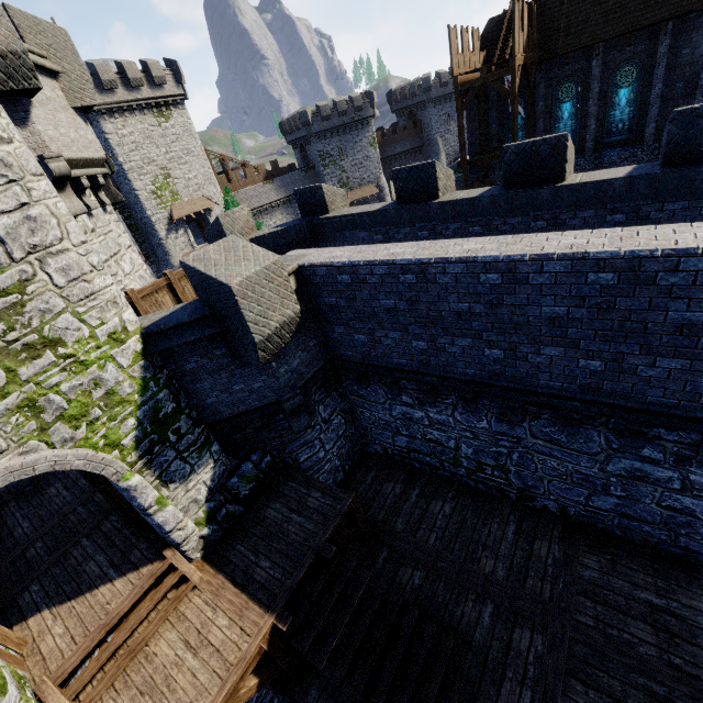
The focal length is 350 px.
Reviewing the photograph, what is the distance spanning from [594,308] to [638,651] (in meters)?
6.52

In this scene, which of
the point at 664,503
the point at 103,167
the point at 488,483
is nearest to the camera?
the point at 664,503

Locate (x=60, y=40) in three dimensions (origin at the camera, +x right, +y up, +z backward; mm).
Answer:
(-8078, 8659, -9773)

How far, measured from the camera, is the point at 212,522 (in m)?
8.19

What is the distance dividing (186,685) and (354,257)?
8.33 m

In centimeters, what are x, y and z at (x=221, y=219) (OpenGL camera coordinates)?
(-427, 435, -1154)

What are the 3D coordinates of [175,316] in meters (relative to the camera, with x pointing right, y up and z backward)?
(-3.50, 0.69, -6.98)

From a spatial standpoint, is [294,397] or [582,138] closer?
[294,397]

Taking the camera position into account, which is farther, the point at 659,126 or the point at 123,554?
the point at 659,126

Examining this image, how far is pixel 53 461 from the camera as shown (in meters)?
5.74

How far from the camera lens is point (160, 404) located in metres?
7.17

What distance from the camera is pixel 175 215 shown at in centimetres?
3762

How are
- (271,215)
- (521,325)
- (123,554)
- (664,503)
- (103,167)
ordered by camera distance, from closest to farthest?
1. (521,325)
2. (664,503)
3. (123,554)
4. (103,167)
5. (271,215)

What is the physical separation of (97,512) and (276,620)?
22.4 ft

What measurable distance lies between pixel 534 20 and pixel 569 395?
24.3 meters

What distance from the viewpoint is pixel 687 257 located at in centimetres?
428

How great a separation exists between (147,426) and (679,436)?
384 inches

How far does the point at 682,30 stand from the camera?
61.4 ft

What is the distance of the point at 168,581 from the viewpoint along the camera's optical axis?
7.35 m

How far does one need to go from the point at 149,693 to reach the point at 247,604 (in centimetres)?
192

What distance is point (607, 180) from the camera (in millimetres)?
7355

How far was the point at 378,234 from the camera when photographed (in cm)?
1109

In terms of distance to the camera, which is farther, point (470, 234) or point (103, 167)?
point (103, 167)
